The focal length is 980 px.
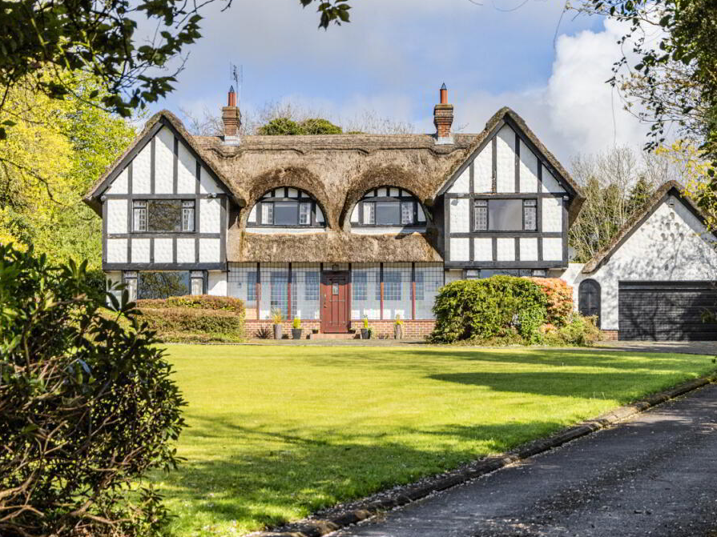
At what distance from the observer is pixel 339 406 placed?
17.1 metres

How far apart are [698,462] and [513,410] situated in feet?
15.4

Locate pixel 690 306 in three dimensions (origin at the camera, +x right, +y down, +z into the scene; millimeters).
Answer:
(14686, 1642, 43692)

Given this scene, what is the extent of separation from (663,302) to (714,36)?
128ft

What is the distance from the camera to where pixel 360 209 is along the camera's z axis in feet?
147

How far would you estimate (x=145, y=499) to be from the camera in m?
7.49

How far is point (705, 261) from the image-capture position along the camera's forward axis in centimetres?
4338

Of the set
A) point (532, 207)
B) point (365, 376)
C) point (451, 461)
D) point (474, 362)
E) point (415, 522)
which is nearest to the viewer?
point (415, 522)

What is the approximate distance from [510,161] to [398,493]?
33980 mm

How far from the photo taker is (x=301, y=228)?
44.9 meters

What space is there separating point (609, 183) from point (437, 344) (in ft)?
105

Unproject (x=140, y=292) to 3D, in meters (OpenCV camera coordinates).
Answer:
(-9.72, 1.06, 43.61)

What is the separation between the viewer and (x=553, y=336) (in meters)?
37.7

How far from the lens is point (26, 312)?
6187 mm

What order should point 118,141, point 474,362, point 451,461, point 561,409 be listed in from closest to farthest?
1. point 451,461
2. point 561,409
3. point 474,362
4. point 118,141

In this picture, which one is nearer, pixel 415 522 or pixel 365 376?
pixel 415 522

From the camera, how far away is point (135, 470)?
7112 millimetres

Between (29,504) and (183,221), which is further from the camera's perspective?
(183,221)

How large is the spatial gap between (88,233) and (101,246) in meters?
0.96

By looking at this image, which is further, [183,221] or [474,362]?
[183,221]

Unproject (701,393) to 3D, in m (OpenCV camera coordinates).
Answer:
(7.30, 2.65, 21.16)

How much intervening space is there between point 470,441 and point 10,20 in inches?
359

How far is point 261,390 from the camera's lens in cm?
1927
